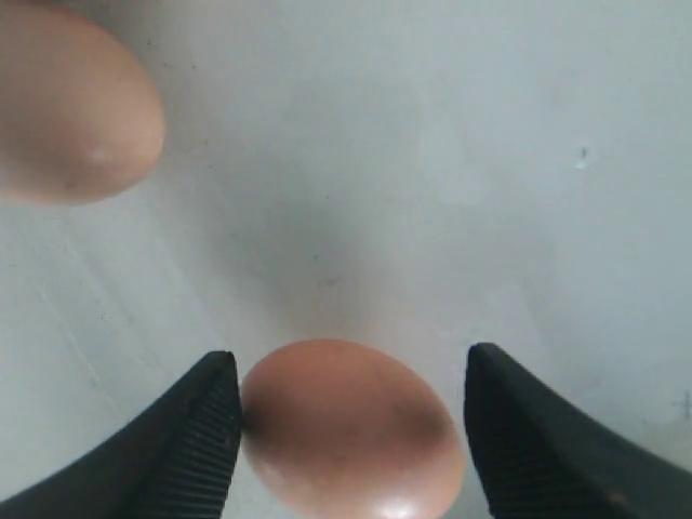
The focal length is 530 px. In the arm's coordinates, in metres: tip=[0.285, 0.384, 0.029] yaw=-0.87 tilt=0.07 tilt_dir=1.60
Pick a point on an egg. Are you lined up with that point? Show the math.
Egg: pixel (349, 437)
Spot straight below the gripper: (351, 388)
Offset right in the image ≈ 0.000 m
Offset up in the image ≈ -0.005 m
Image right, in the arm's axes = (cos(yaw), sin(yaw)) = (cos(-0.87), sin(-0.87)) = (0.645, -0.764)
Image up, in the arm's axes = (-sin(yaw), cos(yaw)) = (0.764, 0.645)
Move = offset right × image right + offset up × image up = 0.000 × (0.645, -0.764) + (-0.005) × (0.764, 0.645) = (-0.004, -0.003) m
Target = tip + move = (0.285, 0.384) + (-0.004, -0.003) = (0.281, 0.381) m
Distance to move = √((-0.004)² + (-0.003)²) = 0.005 m
Lined up (within 0.02 m)? 0.005 < 0.02, so yes
